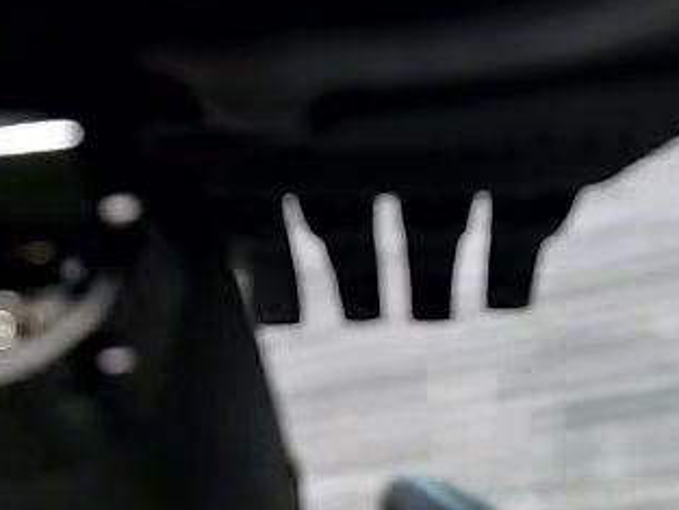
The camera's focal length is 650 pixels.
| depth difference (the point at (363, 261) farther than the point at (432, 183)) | 6 centimeters |
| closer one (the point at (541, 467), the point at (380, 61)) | The point at (380, 61) |
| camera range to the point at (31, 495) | 6 centimeters |
